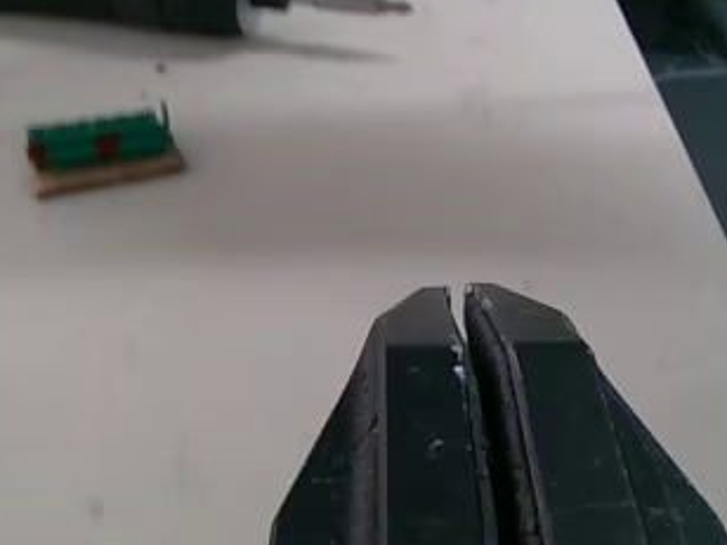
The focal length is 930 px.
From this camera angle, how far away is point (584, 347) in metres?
0.076

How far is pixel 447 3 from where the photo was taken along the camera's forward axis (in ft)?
1.354

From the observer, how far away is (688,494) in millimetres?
65

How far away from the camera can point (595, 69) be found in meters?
0.379

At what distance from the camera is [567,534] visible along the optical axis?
2.46 inches

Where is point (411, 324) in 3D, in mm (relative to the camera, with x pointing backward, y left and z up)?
(-82, -4, -5)

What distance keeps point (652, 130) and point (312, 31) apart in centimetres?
14.5

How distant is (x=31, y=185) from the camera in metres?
0.310

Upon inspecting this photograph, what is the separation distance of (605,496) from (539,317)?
1.9 cm

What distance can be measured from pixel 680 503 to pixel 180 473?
0.181 m

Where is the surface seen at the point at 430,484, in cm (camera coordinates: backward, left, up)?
(-6.5, -0.5, -1.5)

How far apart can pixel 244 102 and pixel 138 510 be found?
0.577 ft

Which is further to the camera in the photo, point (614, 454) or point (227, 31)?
point (227, 31)

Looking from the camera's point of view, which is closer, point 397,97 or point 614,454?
point 614,454

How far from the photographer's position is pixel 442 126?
0.344 metres

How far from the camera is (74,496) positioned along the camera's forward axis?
22.4 centimetres

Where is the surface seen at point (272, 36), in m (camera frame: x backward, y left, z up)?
(-0.386, 0.038, 0.099)

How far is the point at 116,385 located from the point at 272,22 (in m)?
0.201

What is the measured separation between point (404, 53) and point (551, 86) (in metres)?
0.061

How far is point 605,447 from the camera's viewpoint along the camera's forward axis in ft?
0.222
